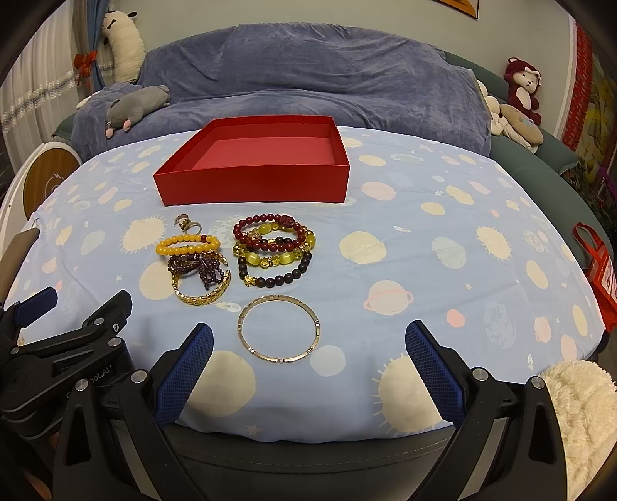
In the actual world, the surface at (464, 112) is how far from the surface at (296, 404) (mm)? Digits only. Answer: 1422
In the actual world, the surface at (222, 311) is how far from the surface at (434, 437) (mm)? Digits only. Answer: 187
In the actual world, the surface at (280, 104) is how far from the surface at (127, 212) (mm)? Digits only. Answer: 830
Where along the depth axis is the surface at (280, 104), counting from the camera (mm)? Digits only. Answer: 841
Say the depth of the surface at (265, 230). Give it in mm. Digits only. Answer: 240
